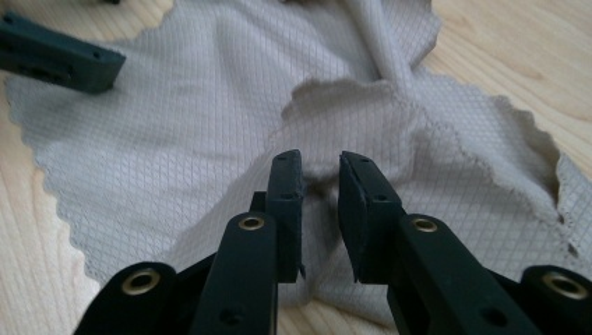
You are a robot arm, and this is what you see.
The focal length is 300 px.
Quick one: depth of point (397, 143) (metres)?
0.11 metres.

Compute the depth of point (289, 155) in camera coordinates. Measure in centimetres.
10 centimetres.

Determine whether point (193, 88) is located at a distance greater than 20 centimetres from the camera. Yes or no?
No.

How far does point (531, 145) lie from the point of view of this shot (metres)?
0.14 metres.

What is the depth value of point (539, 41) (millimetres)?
172 millimetres.

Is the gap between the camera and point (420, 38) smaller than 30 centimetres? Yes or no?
Yes.

